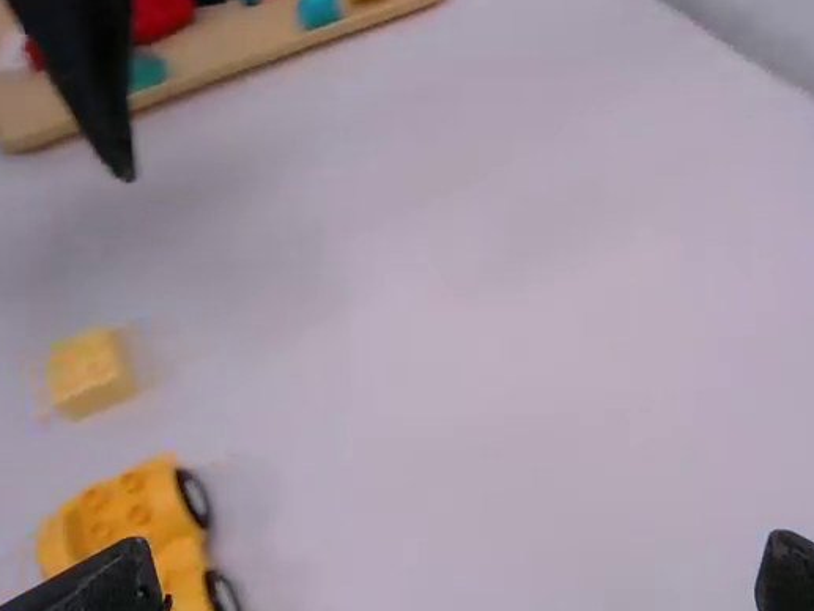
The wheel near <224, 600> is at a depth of 9 in.
